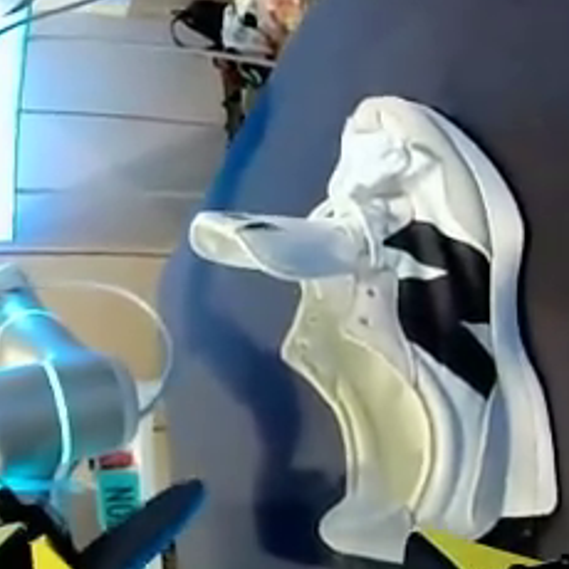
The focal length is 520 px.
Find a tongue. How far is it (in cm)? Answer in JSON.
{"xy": [293, 251], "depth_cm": 23.7}
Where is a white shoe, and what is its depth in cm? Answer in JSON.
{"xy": [404, 263], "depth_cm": 25.5}
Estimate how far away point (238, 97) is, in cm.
271.9
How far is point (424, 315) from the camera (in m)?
0.241
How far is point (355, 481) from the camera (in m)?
0.270
